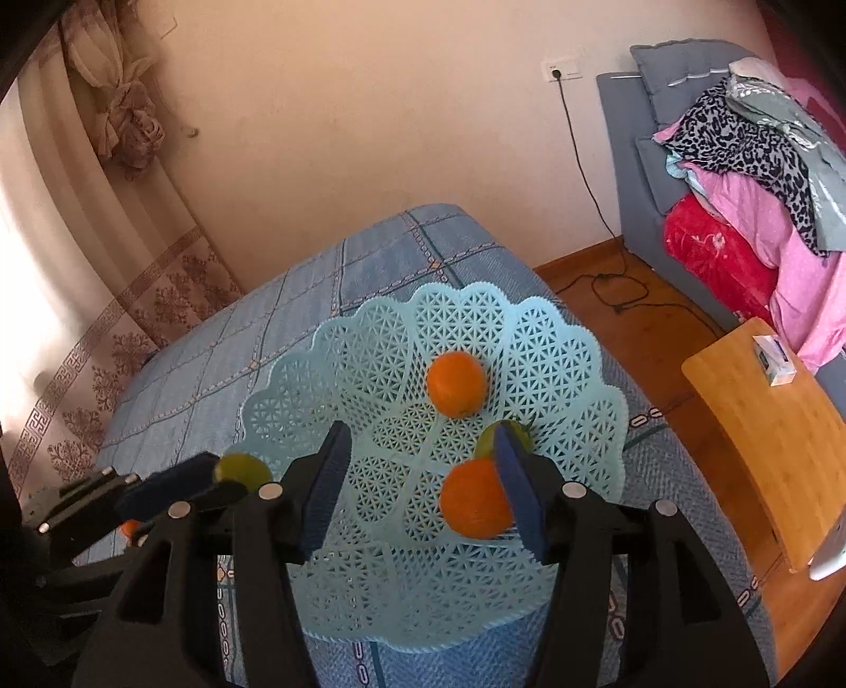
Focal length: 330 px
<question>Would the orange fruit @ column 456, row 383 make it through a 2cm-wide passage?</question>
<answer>No.</answer>
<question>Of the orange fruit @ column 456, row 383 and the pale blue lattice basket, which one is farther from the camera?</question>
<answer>orange fruit</answer>
